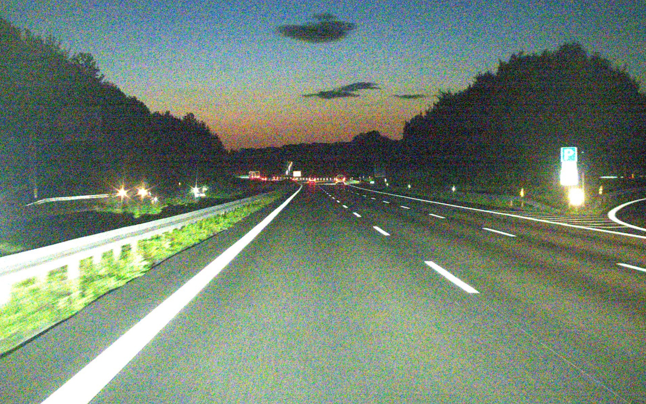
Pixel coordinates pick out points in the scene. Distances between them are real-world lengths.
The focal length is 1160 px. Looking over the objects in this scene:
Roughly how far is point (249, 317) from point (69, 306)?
8.61 feet

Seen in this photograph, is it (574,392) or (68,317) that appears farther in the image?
(68,317)

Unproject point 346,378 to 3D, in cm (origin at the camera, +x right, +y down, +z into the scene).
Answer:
(18, 135, 897)

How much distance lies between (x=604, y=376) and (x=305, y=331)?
3.48 meters

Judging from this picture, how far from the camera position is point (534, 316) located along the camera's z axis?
44.0 feet

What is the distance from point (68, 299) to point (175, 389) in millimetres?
6578

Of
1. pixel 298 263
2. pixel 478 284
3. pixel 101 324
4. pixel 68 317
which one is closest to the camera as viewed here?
pixel 101 324

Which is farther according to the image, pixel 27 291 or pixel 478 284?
pixel 478 284

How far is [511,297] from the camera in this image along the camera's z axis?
15.5 metres

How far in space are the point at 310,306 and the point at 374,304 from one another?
0.87 meters

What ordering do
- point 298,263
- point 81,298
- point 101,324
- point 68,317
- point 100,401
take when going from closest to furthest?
point 100,401, point 101,324, point 68,317, point 81,298, point 298,263

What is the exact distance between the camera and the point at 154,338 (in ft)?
36.6

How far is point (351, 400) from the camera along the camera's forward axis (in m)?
8.13

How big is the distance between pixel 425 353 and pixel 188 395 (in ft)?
8.94

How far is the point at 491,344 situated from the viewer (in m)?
11.2

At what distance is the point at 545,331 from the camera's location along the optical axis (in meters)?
12.1

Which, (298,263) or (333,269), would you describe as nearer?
(333,269)

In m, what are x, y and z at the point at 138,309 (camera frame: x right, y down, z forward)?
(-2.16, 1.24, 13.55)

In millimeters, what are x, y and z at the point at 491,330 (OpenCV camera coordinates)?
(1760, 1323, 12075)

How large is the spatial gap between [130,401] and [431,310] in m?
6.31

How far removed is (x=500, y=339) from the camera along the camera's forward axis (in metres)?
11.3

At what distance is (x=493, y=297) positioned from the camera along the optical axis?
15.3 metres

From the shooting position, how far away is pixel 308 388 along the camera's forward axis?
857 cm
